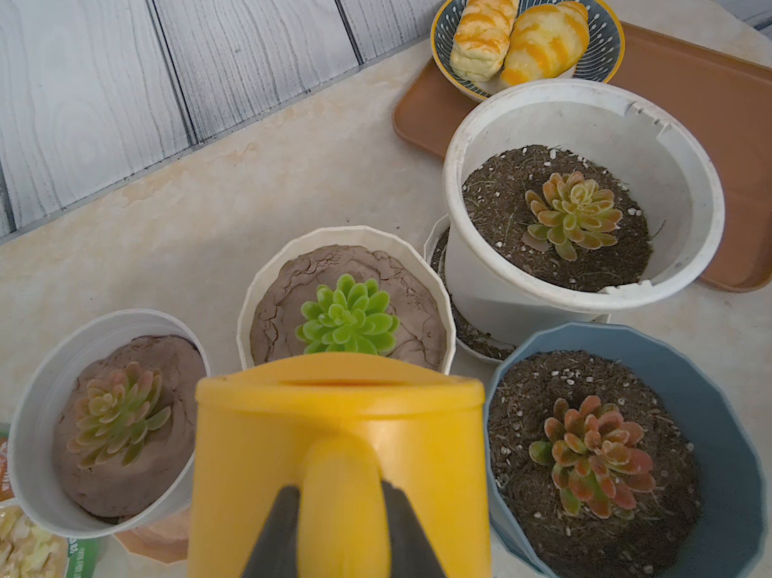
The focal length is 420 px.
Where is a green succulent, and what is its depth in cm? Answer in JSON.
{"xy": [349, 324], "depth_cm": 26.1}
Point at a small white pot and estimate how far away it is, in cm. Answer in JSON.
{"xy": [588, 118], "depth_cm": 31.2}
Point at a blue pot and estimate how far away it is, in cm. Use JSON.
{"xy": [722, 549], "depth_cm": 21.4}
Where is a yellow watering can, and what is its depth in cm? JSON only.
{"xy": [341, 521], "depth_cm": 6.3}
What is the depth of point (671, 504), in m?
0.240
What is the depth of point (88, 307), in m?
0.431
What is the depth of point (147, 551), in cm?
32.6
